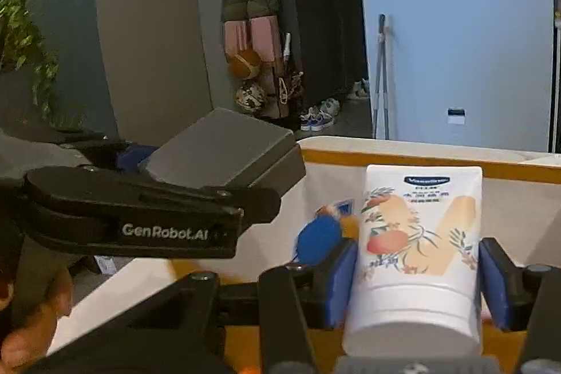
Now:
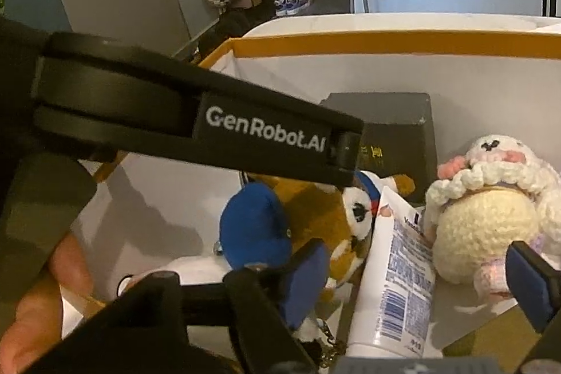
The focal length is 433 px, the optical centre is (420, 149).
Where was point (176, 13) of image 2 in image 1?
[208, 111]
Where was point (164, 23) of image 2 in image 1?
[196, 118]
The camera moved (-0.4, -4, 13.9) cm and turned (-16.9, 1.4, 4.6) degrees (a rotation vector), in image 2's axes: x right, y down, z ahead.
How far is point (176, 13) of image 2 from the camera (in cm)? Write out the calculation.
In image 1: (208, 111)
Lens distortion: too large to triangulate
Estimated depth ≈ 225.9 cm
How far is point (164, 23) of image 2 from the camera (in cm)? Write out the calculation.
In image 1: (196, 118)
Lens distortion: too large to triangulate
Estimated depth ≈ 218.1 cm
